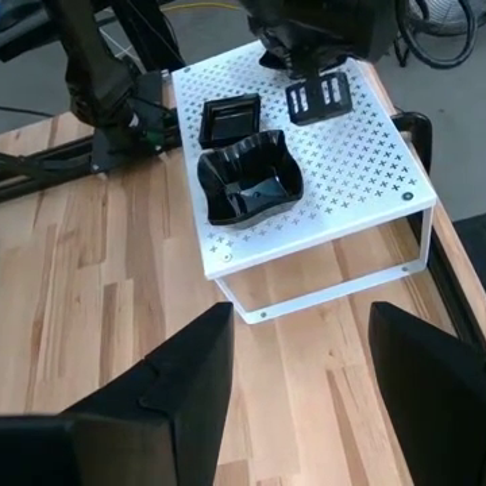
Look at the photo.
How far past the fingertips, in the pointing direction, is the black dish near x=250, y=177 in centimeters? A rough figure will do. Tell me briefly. Roughly 33 cm.
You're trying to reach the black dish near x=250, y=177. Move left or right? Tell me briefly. Left!
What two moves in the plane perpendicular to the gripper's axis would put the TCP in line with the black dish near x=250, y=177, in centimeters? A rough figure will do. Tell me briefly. You'd move 3 cm to the left and 4 cm down.
